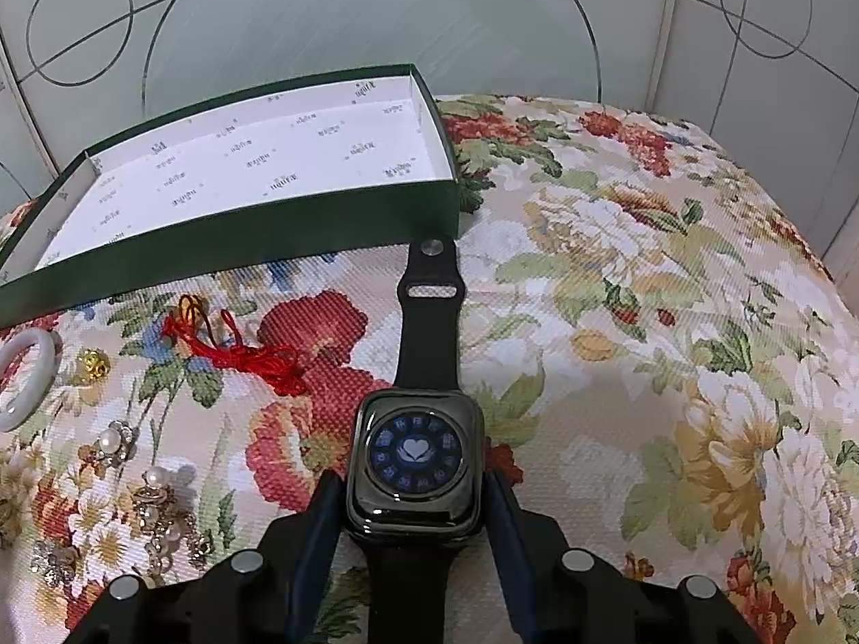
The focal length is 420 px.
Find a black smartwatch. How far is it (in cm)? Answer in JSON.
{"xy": [417, 447], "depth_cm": 11.5}
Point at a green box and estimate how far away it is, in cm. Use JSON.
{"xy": [116, 178], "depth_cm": 28.1}
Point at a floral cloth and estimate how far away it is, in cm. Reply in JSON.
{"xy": [675, 382], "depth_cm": 15.1}
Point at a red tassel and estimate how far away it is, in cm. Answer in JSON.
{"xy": [272, 363], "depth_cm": 15.6}
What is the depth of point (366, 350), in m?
0.16
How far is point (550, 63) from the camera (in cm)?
32.4
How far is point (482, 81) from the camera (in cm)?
34.3
